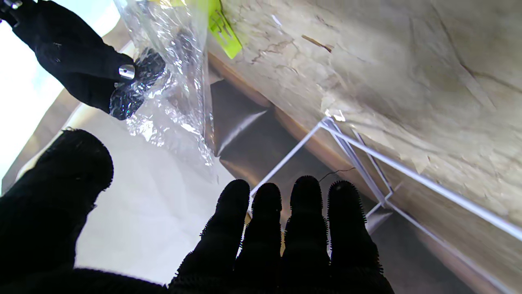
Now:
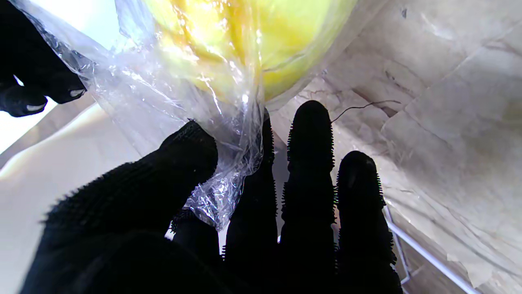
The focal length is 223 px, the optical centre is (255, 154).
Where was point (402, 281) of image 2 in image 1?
[386, 197]
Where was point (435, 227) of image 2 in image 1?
[386, 135]
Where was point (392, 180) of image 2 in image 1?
[350, 106]
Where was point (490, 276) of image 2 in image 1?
[427, 161]
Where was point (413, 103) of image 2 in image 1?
[339, 36]
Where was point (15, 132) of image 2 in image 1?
[17, 145]
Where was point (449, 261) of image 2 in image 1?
[403, 160]
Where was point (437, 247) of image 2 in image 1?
[393, 152]
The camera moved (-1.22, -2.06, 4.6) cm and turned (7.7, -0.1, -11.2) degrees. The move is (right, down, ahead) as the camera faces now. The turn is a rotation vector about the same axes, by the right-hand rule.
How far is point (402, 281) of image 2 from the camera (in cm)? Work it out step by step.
In image 1: (386, 197)
Lens distortion: small
Without the rotation = (386, 197) rotated by (-7.7, 0.1, 11.2) degrees = (378, 255)
Disparity in y = 255 - 281 = -26 px
Pixels from centre = 255 - 154 = 101 px
Depth = (focal length · move down - pixels from centre · move ahead) / disparity = (223 · (-2.06) - 101 · 4.6) / (-26) = (-459.38 - 464.6) / (-26) = -923.98 / (-26) = 35.5 cm
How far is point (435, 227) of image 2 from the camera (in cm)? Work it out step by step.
In image 1: (386, 135)
Lens distortion: small
Without the rotation = (386, 135) rotated by (-7.7, 0.1, 11.2) degrees = (385, 191)
Disparity in x = 385 - 435 = -50 px
Pixels from centre = 385 - 255 = 130 px
Depth = (focal length · move right - pixels from centre · move ahead) / disparity = (223 · (-1.22) - 130 · 4.6) / (-50) = (-272.06 - 598) / (-50) = -870.06 / (-50) = 17.4 cm
